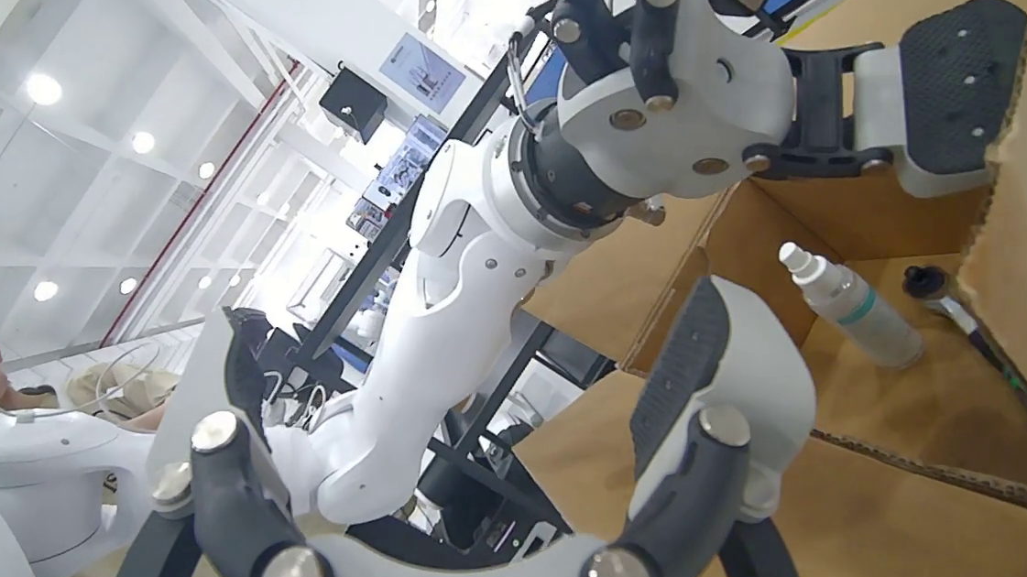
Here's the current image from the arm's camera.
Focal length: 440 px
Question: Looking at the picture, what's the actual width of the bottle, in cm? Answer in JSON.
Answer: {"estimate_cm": 3.9}

